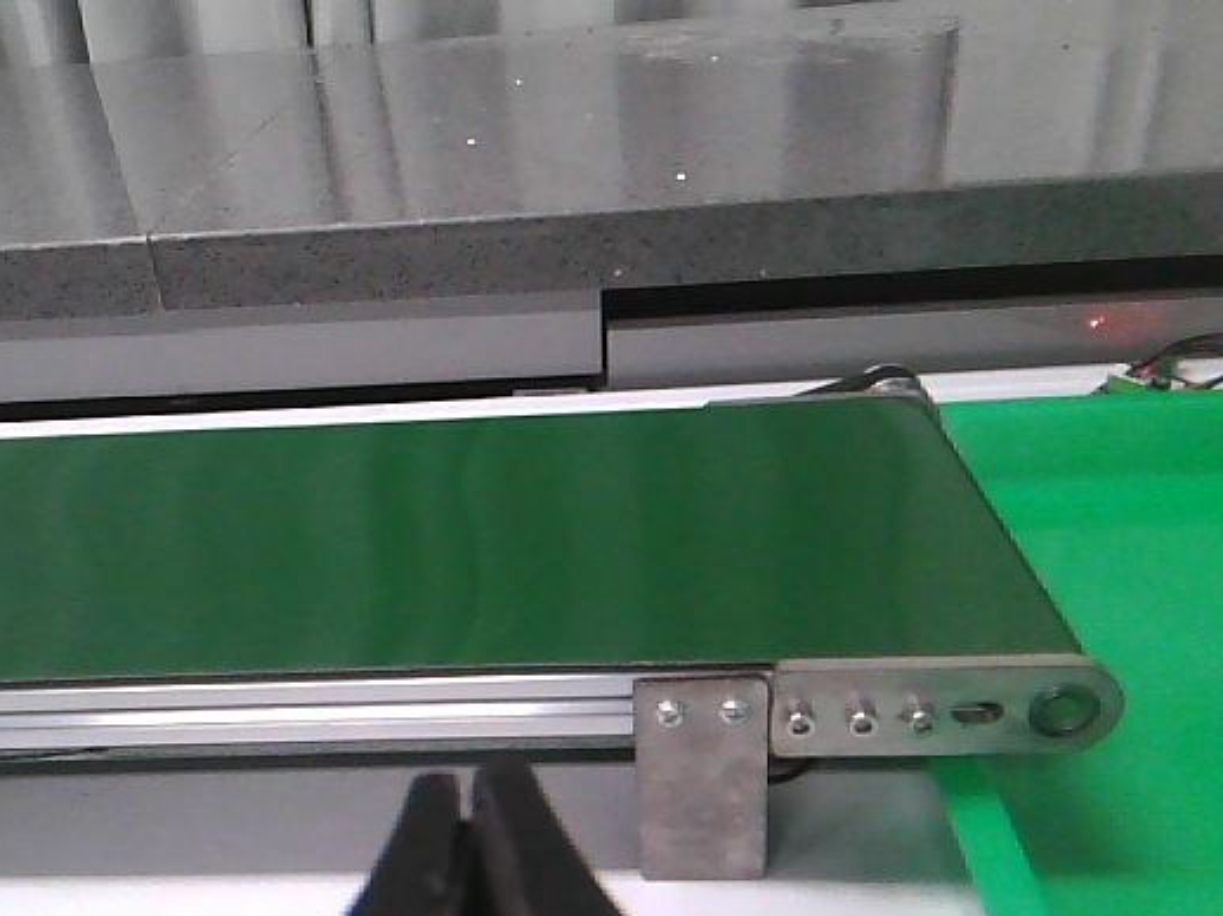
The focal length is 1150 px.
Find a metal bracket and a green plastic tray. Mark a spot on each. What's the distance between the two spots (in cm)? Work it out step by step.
Metal bracket: pixel (700, 725), depth: about 28.9 cm
Green plastic tray: pixel (1094, 848), depth: about 30.5 cm
Difference in the image plane: about 11.1 cm
Depth difference = 30.5 - 28.9 = 1.6 cm
Distance = sqrt(difference in the image plane^2 + depth difference^2) = sqrt(11.1^2 + 1.6^2) = 11.2 cm
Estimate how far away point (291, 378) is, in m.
0.600
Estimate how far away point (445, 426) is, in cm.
41.3
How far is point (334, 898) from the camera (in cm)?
32.9
